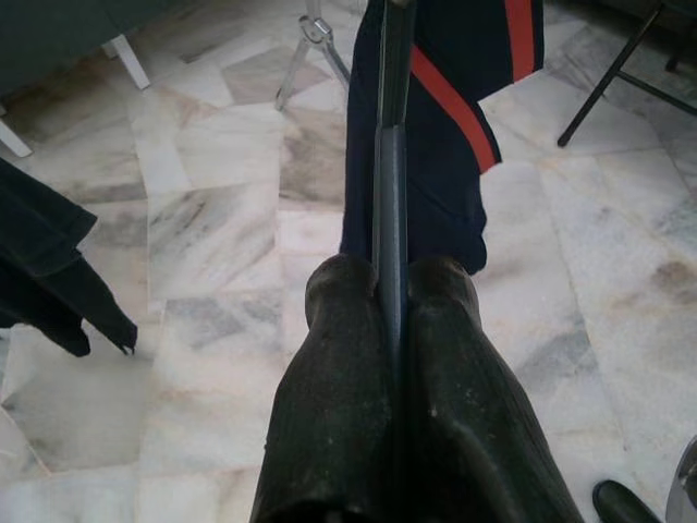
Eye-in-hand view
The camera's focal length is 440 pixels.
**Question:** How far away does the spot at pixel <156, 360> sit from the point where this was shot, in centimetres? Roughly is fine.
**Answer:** ~85 centimetres.

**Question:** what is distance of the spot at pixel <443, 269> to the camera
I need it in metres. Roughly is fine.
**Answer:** ~0.09 metres.

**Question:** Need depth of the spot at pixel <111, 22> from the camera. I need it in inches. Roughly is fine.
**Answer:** ~41 inches.

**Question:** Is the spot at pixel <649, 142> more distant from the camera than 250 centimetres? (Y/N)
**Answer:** N.

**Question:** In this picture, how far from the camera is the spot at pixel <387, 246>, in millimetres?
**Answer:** ~85 millimetres.

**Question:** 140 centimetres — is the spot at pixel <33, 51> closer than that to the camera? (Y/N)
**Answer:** Y.

